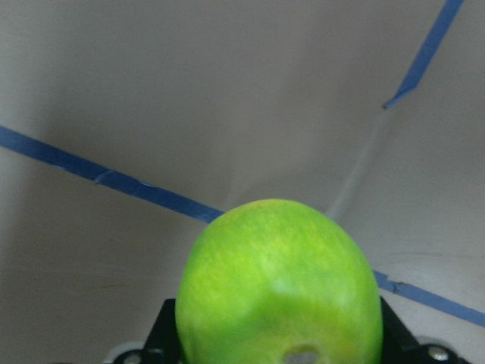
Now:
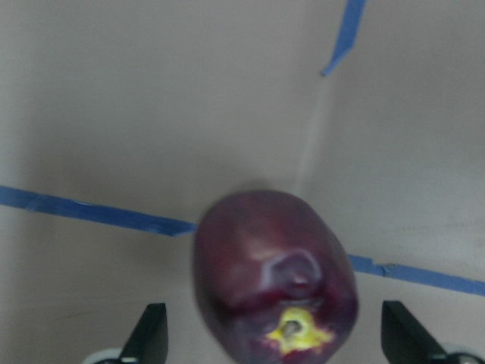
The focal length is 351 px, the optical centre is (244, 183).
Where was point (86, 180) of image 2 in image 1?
[154, 163]
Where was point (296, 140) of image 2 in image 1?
[348, 161]
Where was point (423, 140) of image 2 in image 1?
[455, 180]
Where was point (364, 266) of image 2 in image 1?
[378, 281]
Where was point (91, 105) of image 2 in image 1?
[174, 96]
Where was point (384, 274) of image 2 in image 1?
[395, 290]
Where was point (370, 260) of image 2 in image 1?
[386, 276]
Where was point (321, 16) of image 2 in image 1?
[394, 55]
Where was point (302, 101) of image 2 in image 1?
[361, 127]
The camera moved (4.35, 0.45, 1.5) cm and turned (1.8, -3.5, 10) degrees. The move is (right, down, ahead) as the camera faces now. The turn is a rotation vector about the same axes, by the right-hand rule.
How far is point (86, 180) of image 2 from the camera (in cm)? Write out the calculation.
In image 1: (154, 163)
Lens distortion: small
Corrected for the turn = (154, 163) rotated by (-1.8, 3.5, -10) degrees = (175, 188)
Disparity in x = 175 − 86 = 89 px
Pixels from centre = 175 − 244 = -69 px
Depth = (focal length × move right − pixels from centre × move ahead) ÷ disparity = (351 × 4.35 − (-69) × 1.5) ÷ 89 = (1526.85 − (-103.5)) ÷ 89 = 1630.35 ÷ 89 = 18.3 cm
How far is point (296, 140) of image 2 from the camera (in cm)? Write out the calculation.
In image 1: (348, 161)
Lens distortion: small
Corrected for the turn = (348, 161) rotated by (-1.8, 3.5, -10) degrees = (367, 152)
Disparity in x = 367 − 296 = 71 px
Pixels from centre = 367 − 244 = 123 px
Depth = (focal length × move right − pixels from centre × move ahead) ÷ disparity = (351 × 4.35 − 123 × 1.5) ÷ 71 = (1526.85 − 184.5) ÷ 71 = 1342.35 ÷ 71 = 18.9 cm
